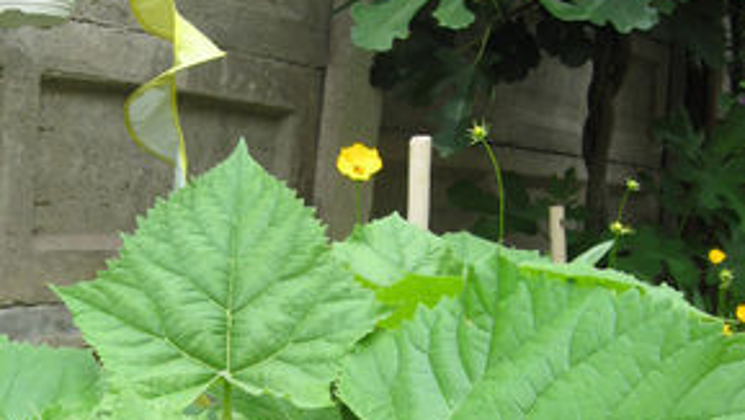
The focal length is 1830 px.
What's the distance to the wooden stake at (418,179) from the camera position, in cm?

210

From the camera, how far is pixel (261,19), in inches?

119

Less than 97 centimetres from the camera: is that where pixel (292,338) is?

no

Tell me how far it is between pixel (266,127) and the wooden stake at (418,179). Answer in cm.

109

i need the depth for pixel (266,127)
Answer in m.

3.15

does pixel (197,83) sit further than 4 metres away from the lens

no

